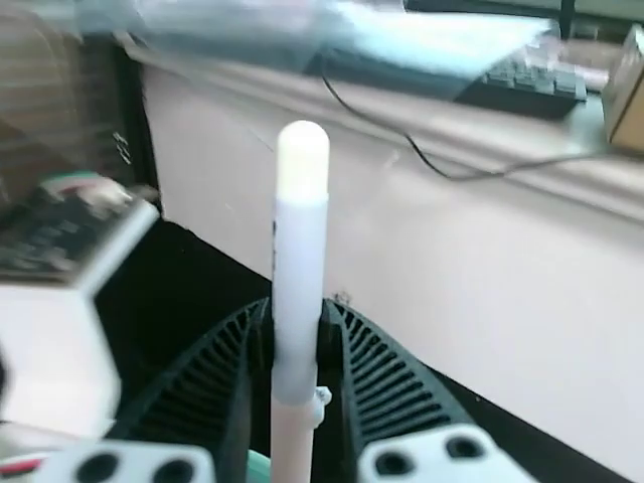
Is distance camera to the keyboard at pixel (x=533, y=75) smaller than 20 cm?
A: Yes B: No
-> B
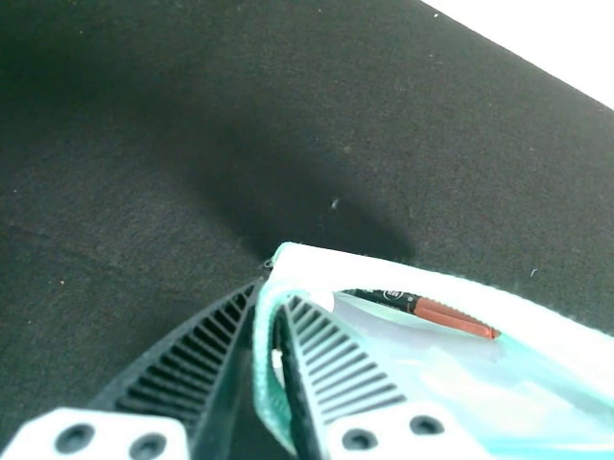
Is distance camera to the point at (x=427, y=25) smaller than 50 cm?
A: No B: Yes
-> B
